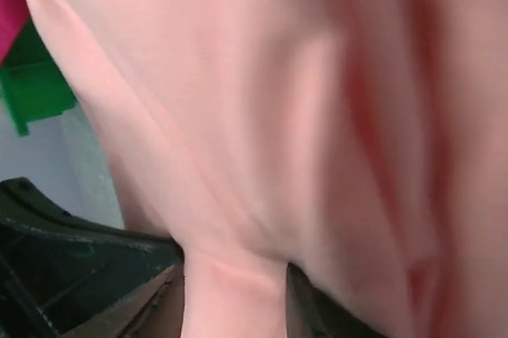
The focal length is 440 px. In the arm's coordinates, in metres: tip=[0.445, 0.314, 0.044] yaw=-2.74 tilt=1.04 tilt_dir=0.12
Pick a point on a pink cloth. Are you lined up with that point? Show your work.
Pink cloth: at (368, 121)
Spot straight below the gripper: (266, 261)
Error right in the image ≈ 0.033 m
Error up in the image ≈ 0.064 m
Image right, in the arm's axes = (cos(yaw), sin(yaw)) = (cos(-2.74), sin(-2.74)) = (-0.920, -0.391)
Image up, in the arm's axes = (-sin(yaw), cos(yaw)) = (0.391, -0.920)
Move = error right · image right + error up · image up = 0.033 · (-0.920, -0.391) + 0.064 · (0.391, -0.920) = (-0.005, -0.072) m
Target = tip + move = (0.445, 0.314) + (-0.005, -0.072) = (0.440, 0.242) m
Length of the move = √((-0.005)² + (-0.072)²) = 0.072 m
Lined up (within 0.02 m)? 0.072 ≥ 0.02, so no
